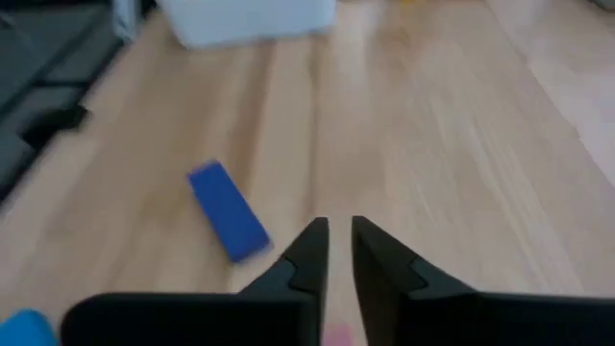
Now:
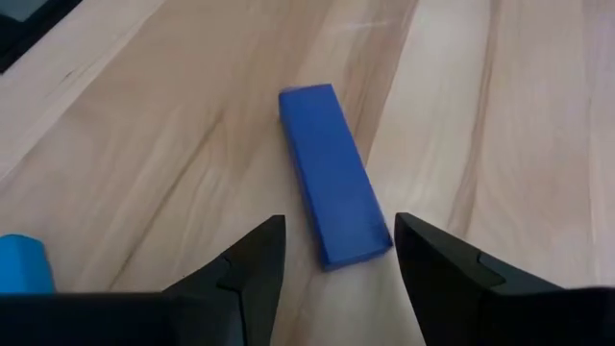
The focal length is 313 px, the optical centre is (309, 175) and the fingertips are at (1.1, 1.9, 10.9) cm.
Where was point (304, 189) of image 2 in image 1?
[213, 228]
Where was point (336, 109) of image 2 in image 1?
[225, 175]
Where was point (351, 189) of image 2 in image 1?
[242, 220]
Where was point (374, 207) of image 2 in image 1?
[257, 225]
